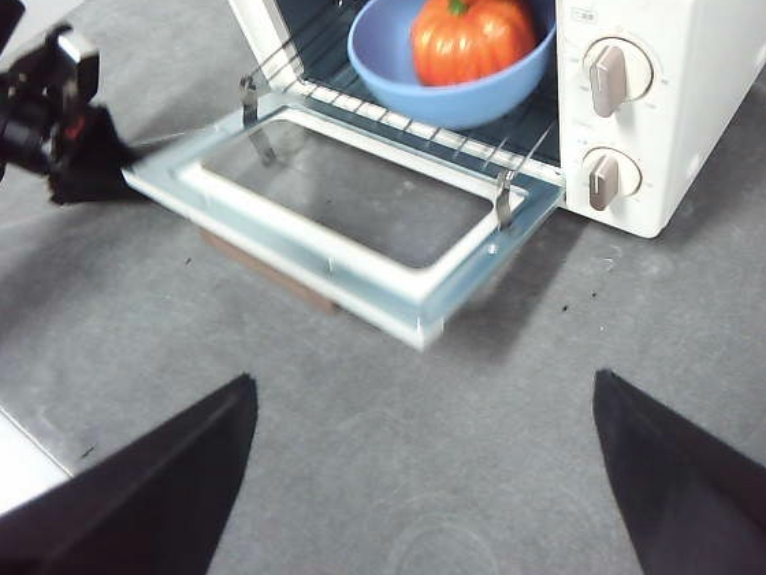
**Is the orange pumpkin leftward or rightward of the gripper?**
right

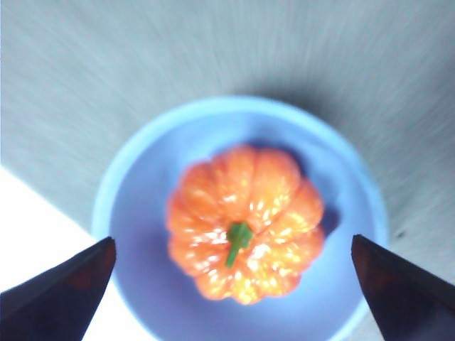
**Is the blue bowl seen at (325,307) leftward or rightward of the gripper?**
right

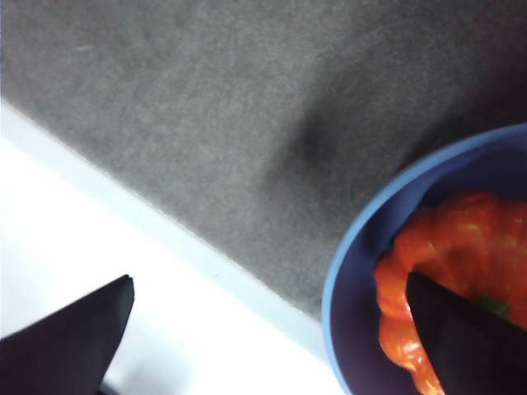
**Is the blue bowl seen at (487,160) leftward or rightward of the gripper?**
right

